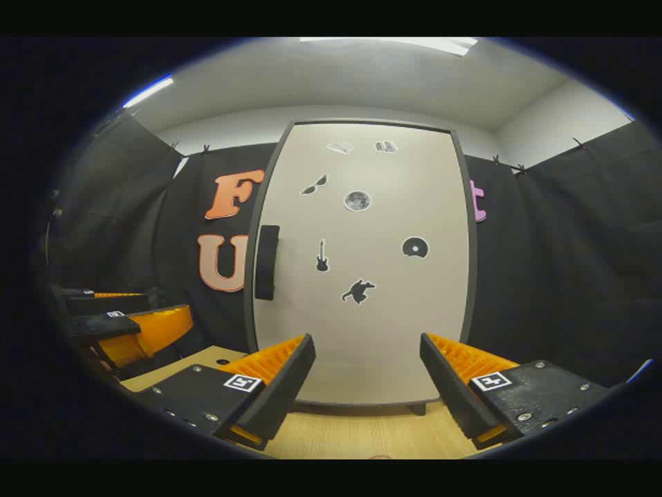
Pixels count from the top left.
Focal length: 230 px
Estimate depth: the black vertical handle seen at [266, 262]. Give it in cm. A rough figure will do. 34
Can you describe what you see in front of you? I see a pale cabinet with a dark frame and black-and-white stickers on its door, standing on a light wood surface in front of black curtains with large letters on them, with black and orange gripper fingers in the foreground.
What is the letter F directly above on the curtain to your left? The letter U
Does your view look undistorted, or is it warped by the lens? Warped, with a fisheye look and dark corners
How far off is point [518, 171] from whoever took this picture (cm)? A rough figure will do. 89
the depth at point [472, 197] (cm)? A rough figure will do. 33
